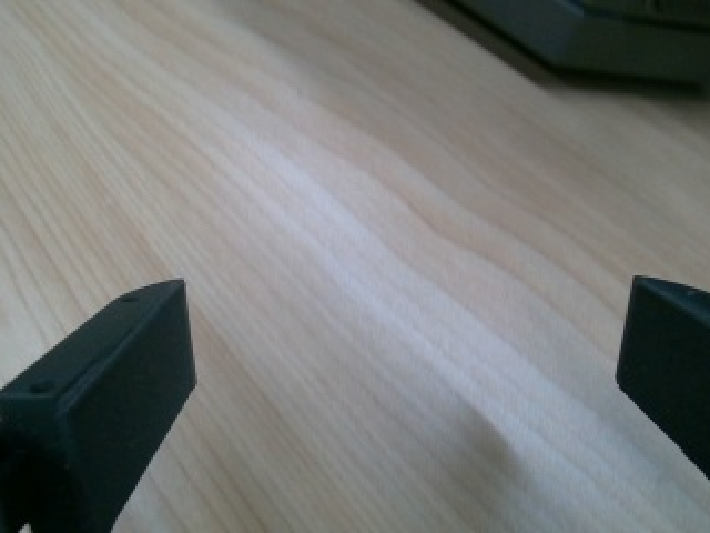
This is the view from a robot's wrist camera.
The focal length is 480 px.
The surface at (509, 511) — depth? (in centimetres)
13.0cm
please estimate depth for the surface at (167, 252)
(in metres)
0.152m
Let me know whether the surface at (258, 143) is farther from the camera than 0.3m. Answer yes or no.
no
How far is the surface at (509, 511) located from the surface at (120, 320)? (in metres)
0.112m
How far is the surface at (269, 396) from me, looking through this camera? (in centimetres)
13.6cm
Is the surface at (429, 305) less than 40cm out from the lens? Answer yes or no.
yes
